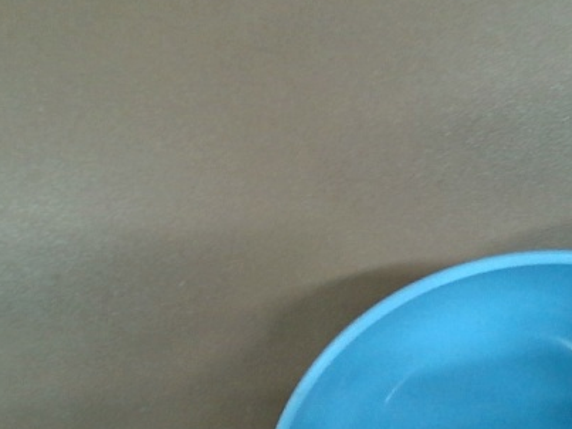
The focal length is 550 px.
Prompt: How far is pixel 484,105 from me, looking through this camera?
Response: 17.4cm

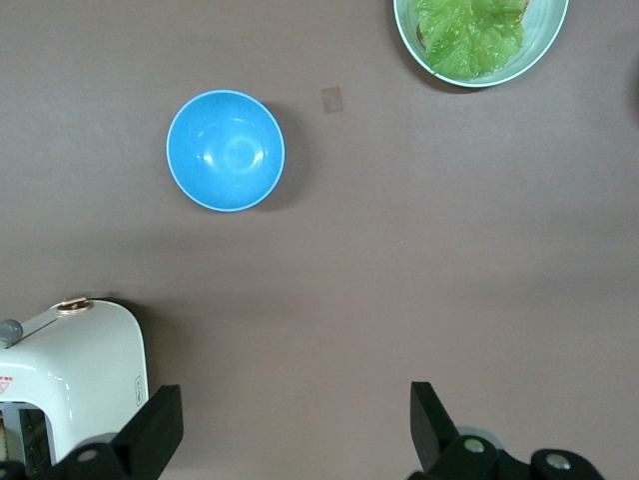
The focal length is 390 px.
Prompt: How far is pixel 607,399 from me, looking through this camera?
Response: 55.4cm

